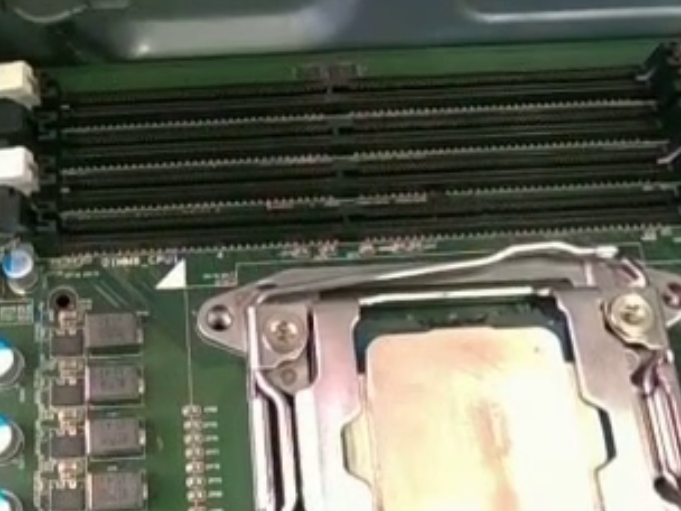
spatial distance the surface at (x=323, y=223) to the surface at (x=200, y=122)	3.5 centimeters.
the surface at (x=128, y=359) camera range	17.5 centimeters.
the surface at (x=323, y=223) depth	19.1 centimeters.
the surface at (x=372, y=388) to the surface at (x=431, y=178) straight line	5.0 centimeters.
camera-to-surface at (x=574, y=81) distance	20.9 centimeters.
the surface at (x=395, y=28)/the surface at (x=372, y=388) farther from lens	The surface at (x=395, y=28).
